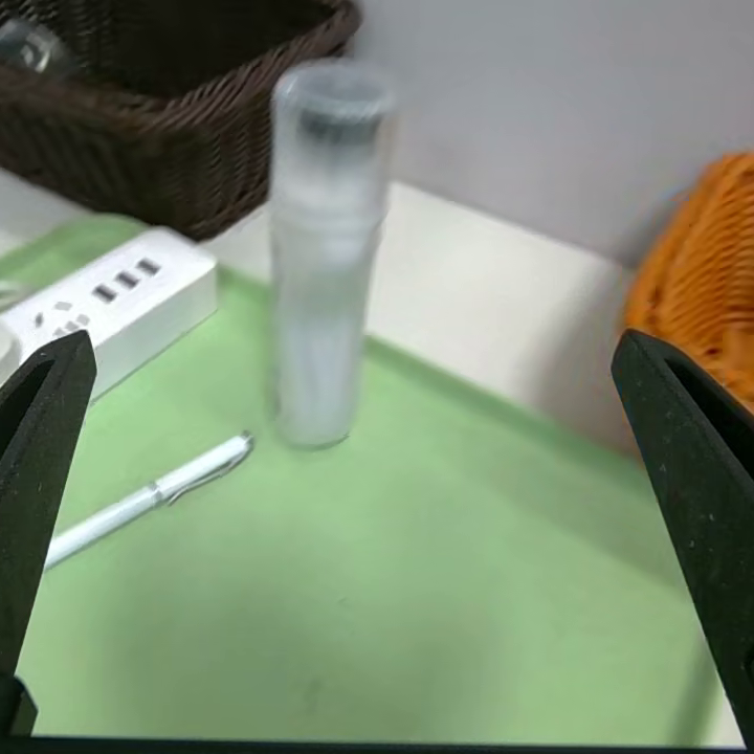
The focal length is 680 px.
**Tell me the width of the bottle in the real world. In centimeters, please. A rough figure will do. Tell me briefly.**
In reality, the bottle is 4 centimetres wide.

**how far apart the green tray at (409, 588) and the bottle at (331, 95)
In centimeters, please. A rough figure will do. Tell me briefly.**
The green tray at (409, 588) and the bottle at (331, 95) sit about 17 centimetres from each other.

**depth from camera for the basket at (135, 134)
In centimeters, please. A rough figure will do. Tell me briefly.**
The camera sees the basket at (135, 134) at a depth of 32 centimetres.

